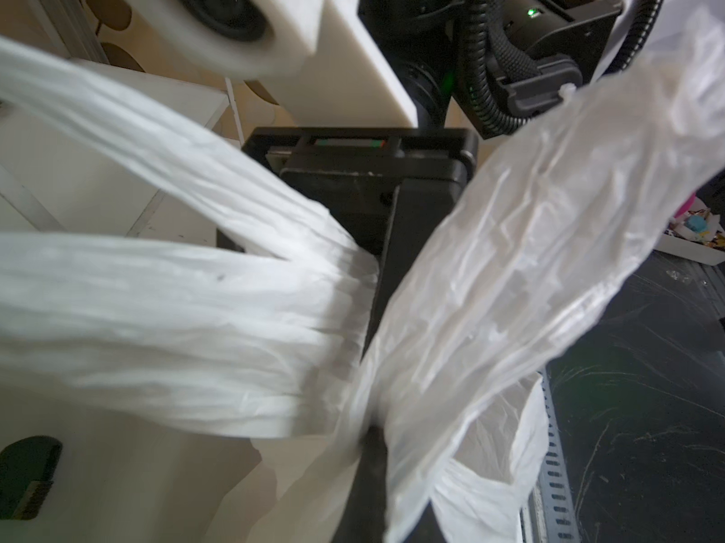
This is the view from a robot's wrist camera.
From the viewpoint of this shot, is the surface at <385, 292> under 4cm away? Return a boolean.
False

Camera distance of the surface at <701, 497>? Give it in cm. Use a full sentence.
In this image, the depth of the surface at <701, 497> is roughly 34.5cm.

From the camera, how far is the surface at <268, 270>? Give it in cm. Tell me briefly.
Measured from the camera, the surface at <268, 270> is 8.0cm away.

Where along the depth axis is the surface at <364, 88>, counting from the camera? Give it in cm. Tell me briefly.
The surface at <364, 88> sits 9.3cm from the camera.

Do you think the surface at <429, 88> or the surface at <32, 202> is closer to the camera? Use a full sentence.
The surface at <429, 88> and the surface at <32, 202> differ in depth, and the closer of them is the surface at <429, 88>.

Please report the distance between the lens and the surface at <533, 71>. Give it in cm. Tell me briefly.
The depth of the surface at <533, 71> is 14.8cm.

